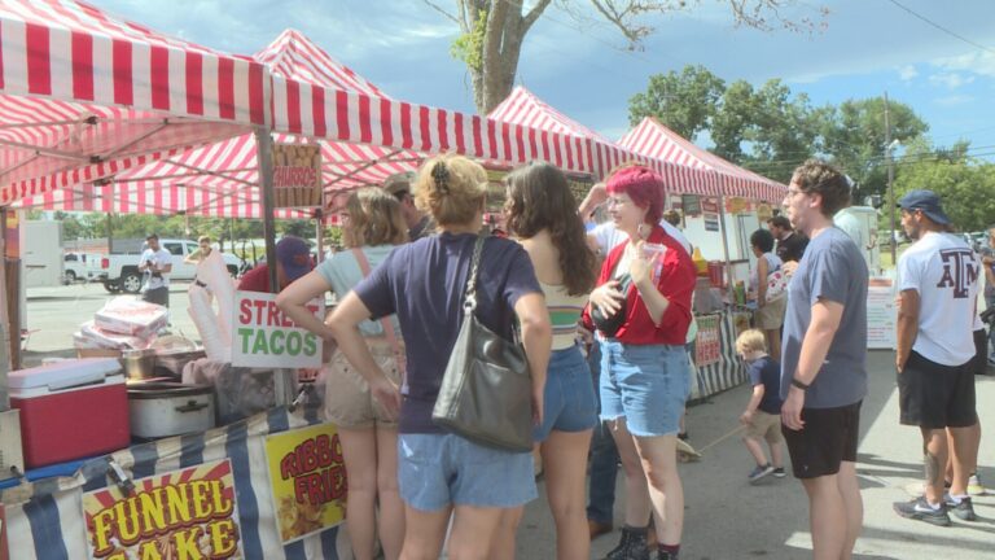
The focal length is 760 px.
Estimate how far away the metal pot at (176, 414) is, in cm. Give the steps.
Edges: (129, 411), (215, 411)
Actual size: about 38.1 cm
Size in the image = 215 - 129 = 86 px
Depth = focal length * actual size / size in the image = 760 * 38.1 / 86 = 336.7 cm
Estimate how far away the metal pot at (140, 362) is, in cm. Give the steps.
Edges: (121, 362), (154, 362)
Actual size: about 18.3 cm
Size in the image = 154 - 121 = 33 px
Depth = focal length * actual size / size in the image = 760 * 18.3 / 33 = 421.5 cm
